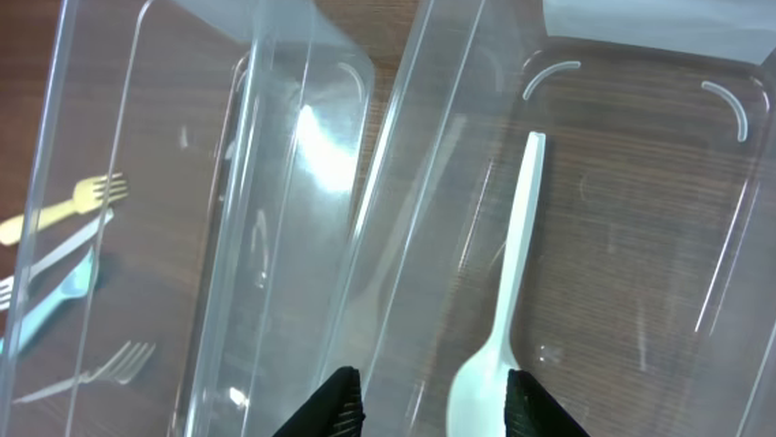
Before approaching the white spoon located at 478,396, the arm must first move 23 millimeters to the right and 103 millimeters down.
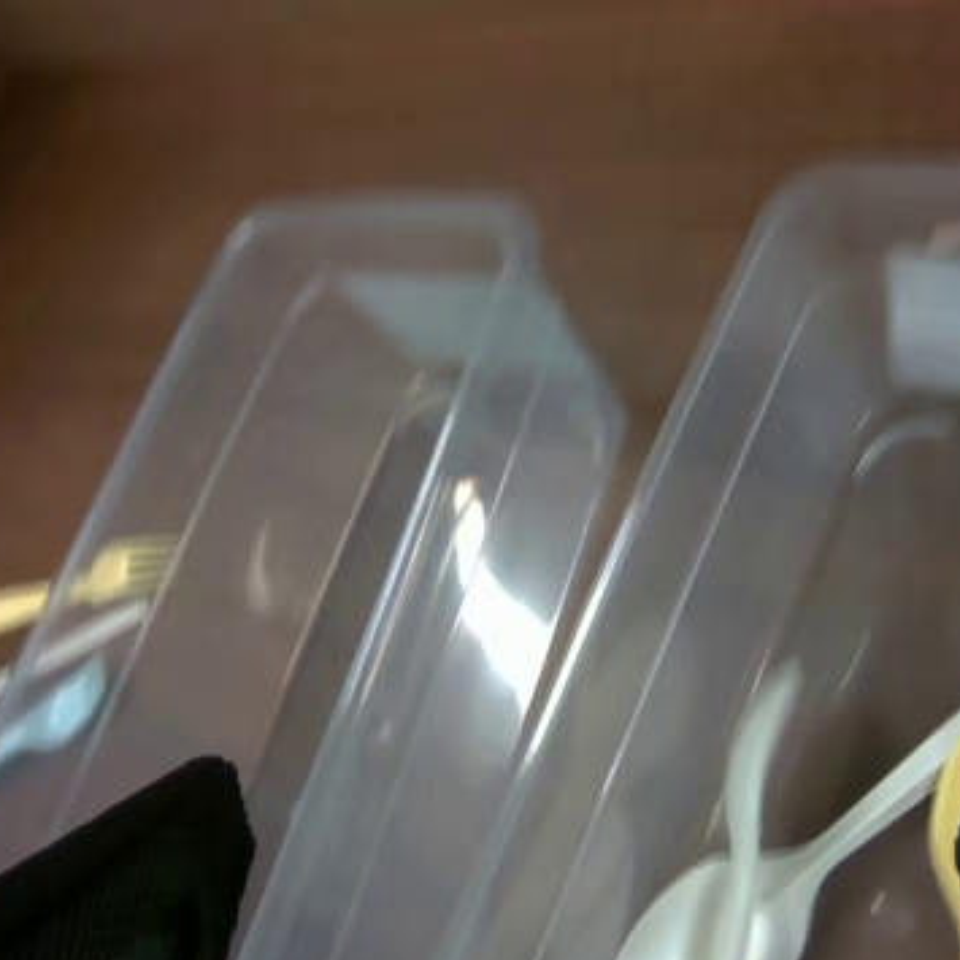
Before approaching the white spoon located at 807,855, the arm must first move 54 millimeters to the right and 118 millimeters down.
